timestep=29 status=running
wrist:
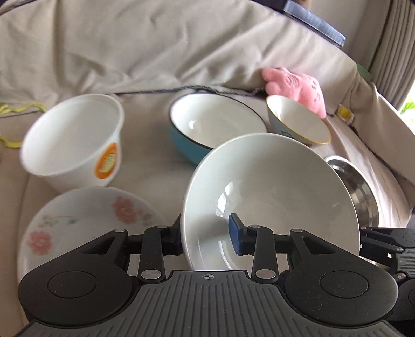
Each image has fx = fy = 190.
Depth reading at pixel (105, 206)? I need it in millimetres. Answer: 200
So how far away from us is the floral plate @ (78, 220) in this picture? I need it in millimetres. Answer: 185
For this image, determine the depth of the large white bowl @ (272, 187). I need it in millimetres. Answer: 165
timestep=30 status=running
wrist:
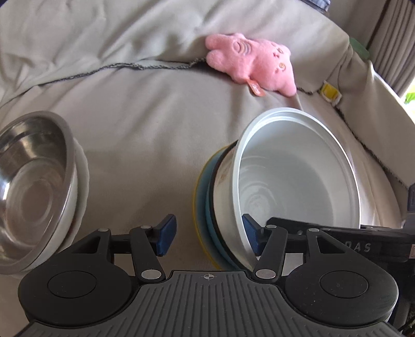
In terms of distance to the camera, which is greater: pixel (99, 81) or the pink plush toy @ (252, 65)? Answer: pink plush toy @ (252, 65)
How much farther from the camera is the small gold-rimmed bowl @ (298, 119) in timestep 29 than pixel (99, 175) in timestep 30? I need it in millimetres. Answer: 185
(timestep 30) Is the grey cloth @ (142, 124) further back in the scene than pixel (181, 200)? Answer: yes
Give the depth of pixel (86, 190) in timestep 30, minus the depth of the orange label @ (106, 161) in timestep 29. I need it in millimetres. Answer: -38
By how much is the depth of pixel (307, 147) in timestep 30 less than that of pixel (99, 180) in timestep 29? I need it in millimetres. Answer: 36
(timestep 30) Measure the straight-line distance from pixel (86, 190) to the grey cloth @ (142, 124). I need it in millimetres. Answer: 138
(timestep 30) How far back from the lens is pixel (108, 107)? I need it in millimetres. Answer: 271
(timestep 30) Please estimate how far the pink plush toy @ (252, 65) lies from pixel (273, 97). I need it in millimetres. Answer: 91
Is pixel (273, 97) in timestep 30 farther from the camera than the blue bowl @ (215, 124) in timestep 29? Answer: yes
